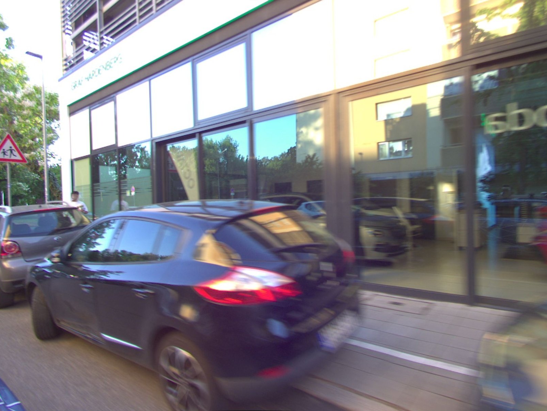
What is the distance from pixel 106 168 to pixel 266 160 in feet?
117

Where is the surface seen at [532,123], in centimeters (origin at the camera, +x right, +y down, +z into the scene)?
(1096, -339, 1505)

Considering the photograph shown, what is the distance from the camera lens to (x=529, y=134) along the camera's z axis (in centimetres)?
1519

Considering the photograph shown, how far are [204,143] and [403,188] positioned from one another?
433cm

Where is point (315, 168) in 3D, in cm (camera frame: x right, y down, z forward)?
(277, -237, 2288)

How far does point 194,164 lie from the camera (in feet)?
26.5

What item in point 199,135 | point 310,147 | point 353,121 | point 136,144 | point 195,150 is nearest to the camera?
point 353,121

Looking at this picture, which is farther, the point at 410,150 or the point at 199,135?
the point at 199,135

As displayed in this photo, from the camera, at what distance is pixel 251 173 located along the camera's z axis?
637 centimetres

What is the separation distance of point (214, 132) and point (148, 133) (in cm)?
248

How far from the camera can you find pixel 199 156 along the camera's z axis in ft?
25.1

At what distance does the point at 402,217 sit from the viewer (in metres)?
4.85

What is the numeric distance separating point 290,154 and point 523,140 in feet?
179

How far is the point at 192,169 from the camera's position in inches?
323

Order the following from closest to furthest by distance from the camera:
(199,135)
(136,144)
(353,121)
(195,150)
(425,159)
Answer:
(425,159), (353,121), (199,135), (195,150), (136,144)

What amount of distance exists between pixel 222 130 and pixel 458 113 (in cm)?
428

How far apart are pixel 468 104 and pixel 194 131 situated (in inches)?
208

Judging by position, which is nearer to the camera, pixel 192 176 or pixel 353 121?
pixel 353 121

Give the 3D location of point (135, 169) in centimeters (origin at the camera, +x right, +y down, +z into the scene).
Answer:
(-2081, -521, 5034)

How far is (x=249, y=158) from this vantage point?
6388mm

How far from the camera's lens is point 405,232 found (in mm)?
4818

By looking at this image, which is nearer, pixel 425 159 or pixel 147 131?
pixel 425 159

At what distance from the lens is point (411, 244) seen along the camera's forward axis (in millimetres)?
4798
